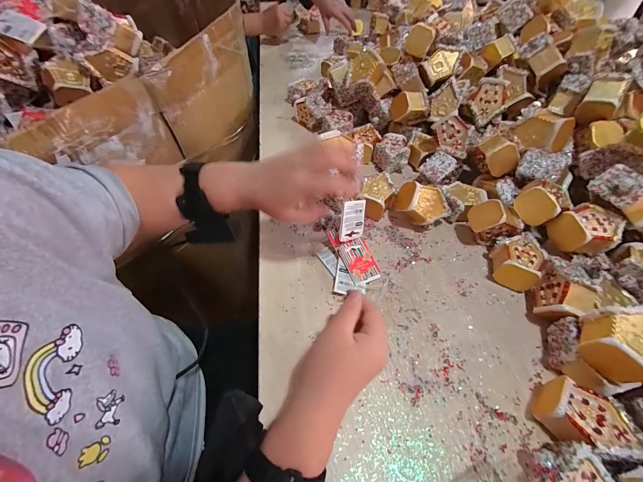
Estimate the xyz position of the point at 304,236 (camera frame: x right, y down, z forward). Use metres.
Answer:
(-0.028, -0.008, 0.465)

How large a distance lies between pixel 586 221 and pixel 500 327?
18.4 cm

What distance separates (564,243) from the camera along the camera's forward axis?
1.293ft

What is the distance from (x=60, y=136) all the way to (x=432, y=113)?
602 mm

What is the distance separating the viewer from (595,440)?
0.879ft

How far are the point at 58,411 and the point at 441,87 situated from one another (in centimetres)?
68.9

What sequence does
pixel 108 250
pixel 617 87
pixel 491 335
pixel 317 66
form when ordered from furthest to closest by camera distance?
1. pixel 317 66
2. pixel 617 87
3. pixel 491 335
4. pixel 108 250

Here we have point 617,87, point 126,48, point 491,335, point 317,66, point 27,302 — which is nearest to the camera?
point 27,302

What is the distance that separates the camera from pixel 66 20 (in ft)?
1.62

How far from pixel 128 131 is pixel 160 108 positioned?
0.07 m

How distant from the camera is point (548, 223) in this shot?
41.3cm

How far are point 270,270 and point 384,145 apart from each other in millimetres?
335

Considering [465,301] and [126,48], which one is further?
[126,48]

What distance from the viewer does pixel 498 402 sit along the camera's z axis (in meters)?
0.32

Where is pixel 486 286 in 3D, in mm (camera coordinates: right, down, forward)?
(244, 67, 420)

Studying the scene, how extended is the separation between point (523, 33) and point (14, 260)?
0.89 metres

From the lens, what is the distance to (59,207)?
0.22 meters

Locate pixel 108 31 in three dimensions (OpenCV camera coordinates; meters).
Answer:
(-0.371, -0.365, 0.494)

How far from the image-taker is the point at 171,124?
1.567 feet

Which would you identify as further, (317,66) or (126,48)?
(317,66)

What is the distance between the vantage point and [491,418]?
314mm

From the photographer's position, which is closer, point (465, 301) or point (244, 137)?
point (465, 301)

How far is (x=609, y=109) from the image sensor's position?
446 millimetres
